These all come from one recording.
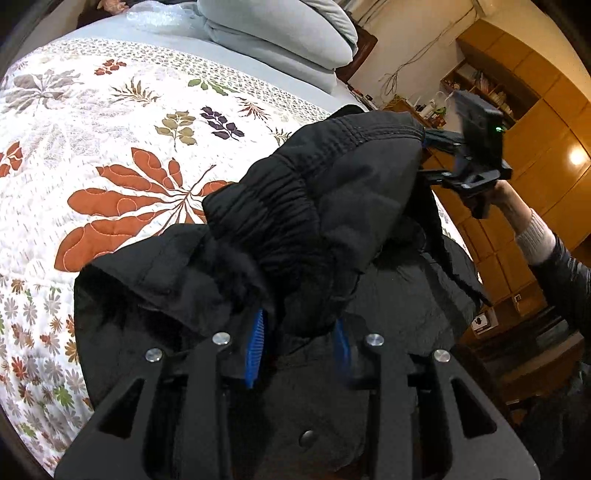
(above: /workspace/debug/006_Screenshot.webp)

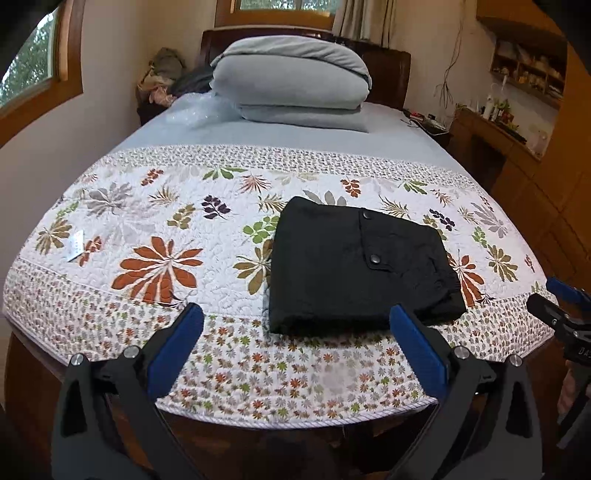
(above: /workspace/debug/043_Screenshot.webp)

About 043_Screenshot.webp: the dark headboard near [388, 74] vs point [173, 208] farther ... the dark headboard near [388, 74]
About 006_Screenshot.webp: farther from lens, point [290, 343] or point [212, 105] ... point [212, 105]
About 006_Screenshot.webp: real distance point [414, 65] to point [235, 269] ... 306 cm
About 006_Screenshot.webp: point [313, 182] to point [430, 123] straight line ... 297 cm
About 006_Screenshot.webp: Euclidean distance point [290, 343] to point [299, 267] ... 4 cm
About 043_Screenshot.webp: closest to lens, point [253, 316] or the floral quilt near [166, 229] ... point [253, 316]
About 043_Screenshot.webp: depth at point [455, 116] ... 178 cm
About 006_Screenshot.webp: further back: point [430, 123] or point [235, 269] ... point [430, 123]
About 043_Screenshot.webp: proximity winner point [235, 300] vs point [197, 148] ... point [235, 300]
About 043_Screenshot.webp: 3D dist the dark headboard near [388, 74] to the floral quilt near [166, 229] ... 216 cm
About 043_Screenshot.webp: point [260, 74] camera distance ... 76 cm
